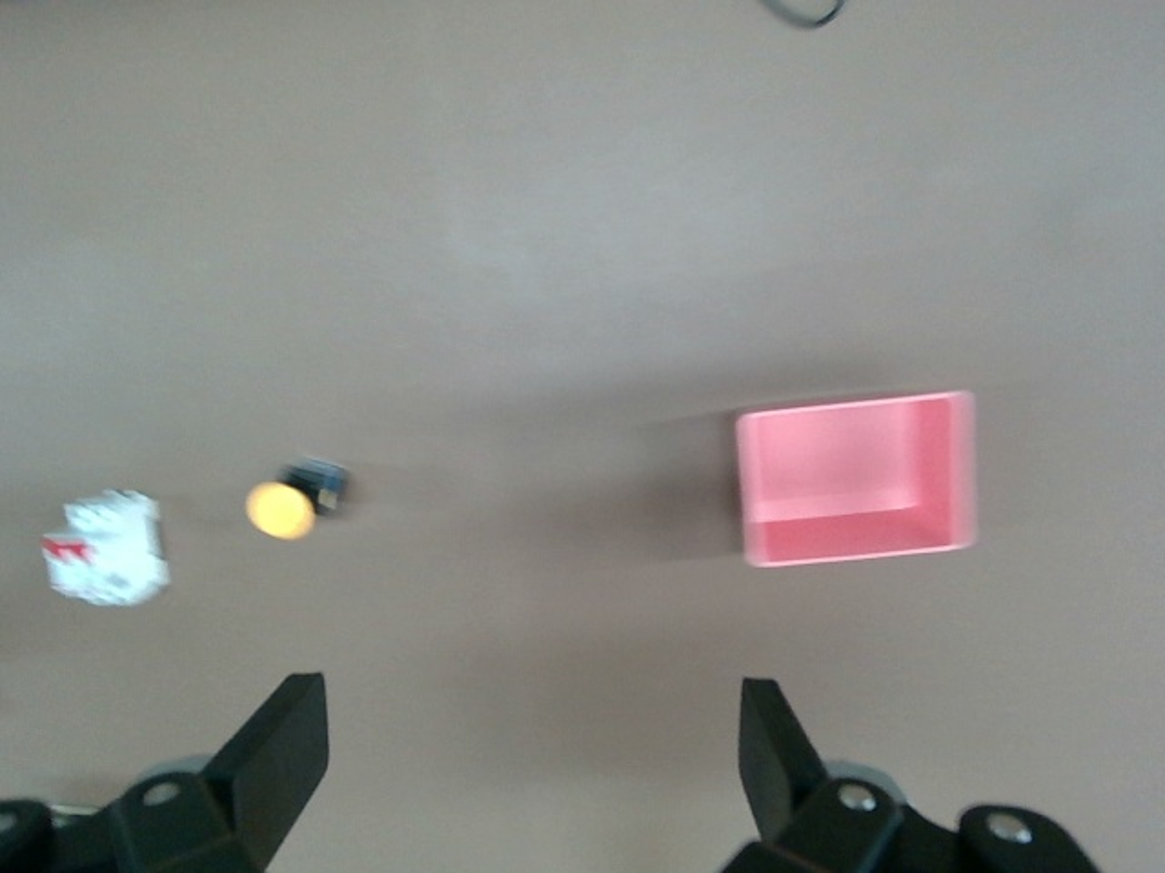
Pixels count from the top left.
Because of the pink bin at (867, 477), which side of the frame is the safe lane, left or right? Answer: Left
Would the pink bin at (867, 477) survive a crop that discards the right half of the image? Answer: No
